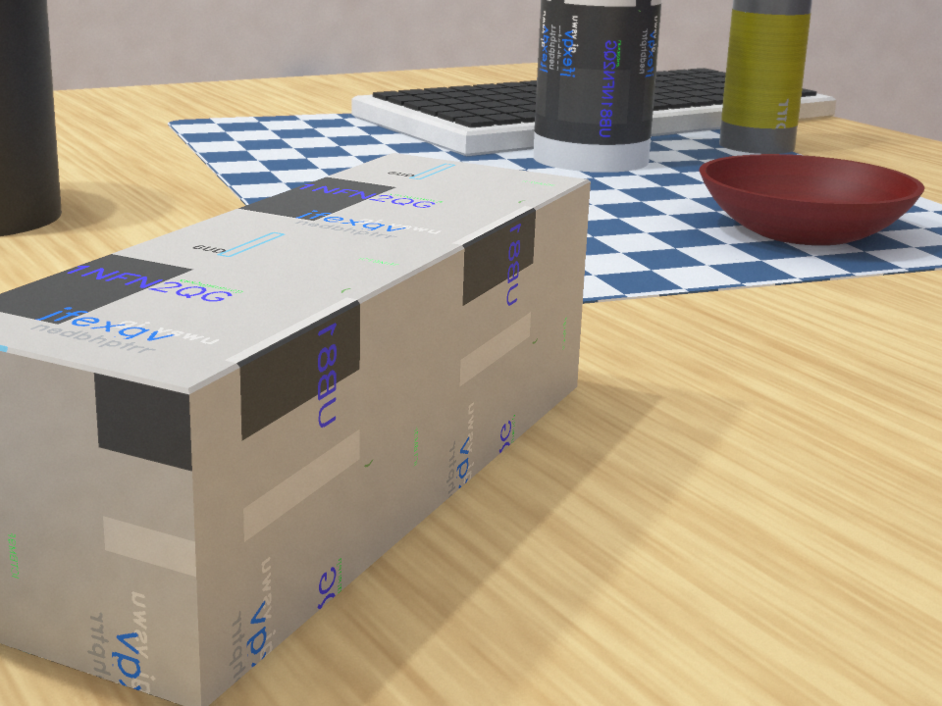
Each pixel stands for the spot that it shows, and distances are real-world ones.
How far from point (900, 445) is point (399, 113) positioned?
479 mm

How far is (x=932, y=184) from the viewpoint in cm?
75.4

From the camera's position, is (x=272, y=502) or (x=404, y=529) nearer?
(x=272, y=502)

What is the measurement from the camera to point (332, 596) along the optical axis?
1.039 feet

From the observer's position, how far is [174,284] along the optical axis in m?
0.310

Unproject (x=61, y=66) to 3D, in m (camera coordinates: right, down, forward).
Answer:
(-0.894, -0.626, 3.010)

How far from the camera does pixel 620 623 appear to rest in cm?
31.3

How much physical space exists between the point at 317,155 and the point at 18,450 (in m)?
0.508

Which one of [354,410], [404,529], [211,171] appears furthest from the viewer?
[211,171]

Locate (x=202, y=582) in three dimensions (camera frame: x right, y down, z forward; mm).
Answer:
(-52, 44, 266)

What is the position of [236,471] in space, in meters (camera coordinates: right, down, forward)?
(-0.046, 0.023, 0.270)

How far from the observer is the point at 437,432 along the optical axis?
1.161 ft

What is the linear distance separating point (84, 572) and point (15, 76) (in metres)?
0.361

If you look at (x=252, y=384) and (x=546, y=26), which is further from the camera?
(x=546, y=26)

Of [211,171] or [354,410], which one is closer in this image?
[354,410]

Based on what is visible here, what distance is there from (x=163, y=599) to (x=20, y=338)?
59 millimetres

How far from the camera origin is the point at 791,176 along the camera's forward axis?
67.8cm

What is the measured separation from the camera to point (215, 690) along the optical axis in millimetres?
278

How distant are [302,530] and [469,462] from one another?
3.41 inches

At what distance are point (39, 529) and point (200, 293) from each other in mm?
61

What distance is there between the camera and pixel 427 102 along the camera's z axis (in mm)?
840

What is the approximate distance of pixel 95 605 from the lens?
278mm

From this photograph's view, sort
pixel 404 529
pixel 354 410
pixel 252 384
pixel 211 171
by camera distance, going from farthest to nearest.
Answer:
1. pixel 211 171
2. pixel 404 529
3. pixel 354 410
4. pixel 252 384
